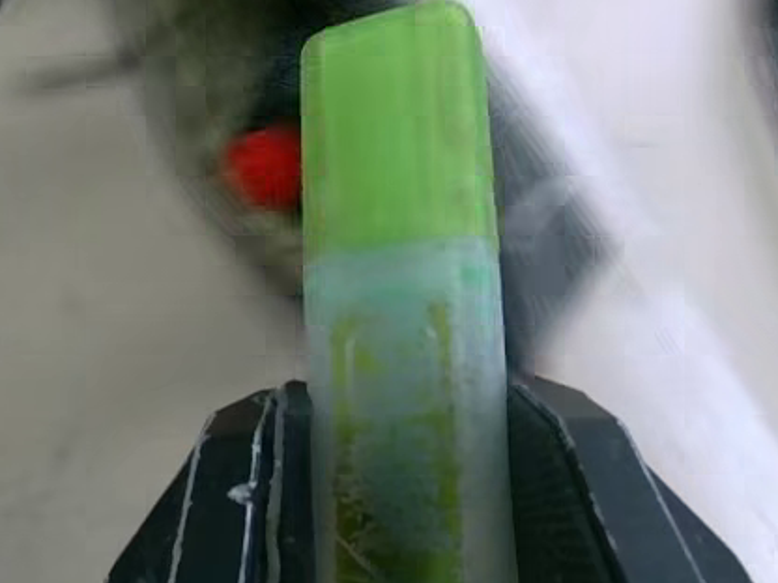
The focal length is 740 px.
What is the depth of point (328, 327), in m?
0.09
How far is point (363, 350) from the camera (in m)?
0.09
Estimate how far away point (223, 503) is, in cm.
6.8
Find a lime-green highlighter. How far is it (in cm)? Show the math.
Position in the image: (403, 268)
Edges: (312, 395), (505, 385)
Size in the image = √((505 - 312)² + (395 - 385)²) = 193 px
Physical size ≈ 2.3 cm
Depth = focal length · physical size / size in the image = 740 · 2.3 / 193 = 8.8 cm
